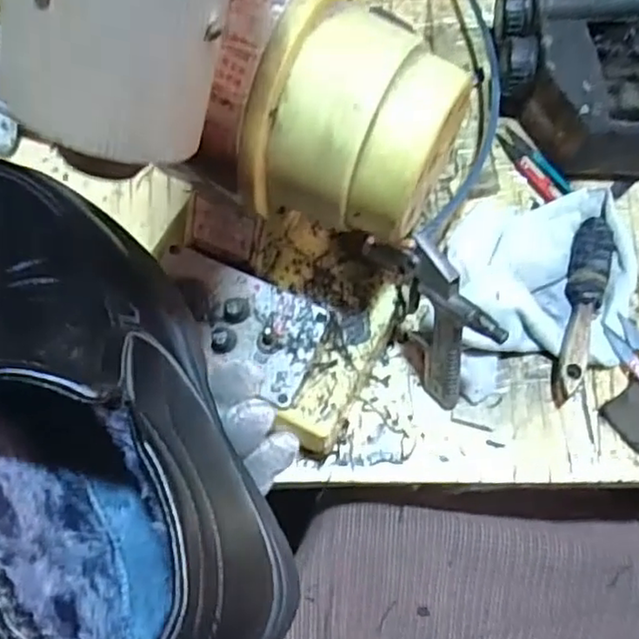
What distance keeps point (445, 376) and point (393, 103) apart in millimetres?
192

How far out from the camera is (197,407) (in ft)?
0.941

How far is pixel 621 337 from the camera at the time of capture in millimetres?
478

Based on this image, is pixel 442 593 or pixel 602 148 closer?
pixel 442 593

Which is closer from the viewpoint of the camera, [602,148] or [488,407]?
[488,407]

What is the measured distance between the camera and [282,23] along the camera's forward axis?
0.316 metres

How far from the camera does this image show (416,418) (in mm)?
460

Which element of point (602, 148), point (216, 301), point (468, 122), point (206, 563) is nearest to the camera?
point (206, 563)

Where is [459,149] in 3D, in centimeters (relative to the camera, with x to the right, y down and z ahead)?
(11.6, -13.6, 55.8)

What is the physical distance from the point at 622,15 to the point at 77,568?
553 mm

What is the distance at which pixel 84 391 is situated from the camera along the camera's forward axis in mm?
211

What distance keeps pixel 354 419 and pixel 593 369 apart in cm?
17.8

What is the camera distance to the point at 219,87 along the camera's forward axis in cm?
31.8

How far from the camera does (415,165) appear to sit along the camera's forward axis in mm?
321

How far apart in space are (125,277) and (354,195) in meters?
0.118

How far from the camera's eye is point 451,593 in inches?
18.19

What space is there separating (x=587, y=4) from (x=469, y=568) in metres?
0.447

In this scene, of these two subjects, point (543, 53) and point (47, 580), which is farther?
point (543, 53)

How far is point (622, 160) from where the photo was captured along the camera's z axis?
51.8 cm

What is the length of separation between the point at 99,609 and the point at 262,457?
10.5 cm

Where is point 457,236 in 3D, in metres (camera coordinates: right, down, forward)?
(0.107, -0.062, 0.513)

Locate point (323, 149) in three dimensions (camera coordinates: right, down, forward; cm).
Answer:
(0.3, -7.9, 32.6)

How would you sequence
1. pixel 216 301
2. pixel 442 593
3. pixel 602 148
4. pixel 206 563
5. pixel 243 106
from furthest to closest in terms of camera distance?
1. pixel 602 148
2. pixel 442 593
3. pixel 216 301
4. pixel 243 106
5. pixel 206 563
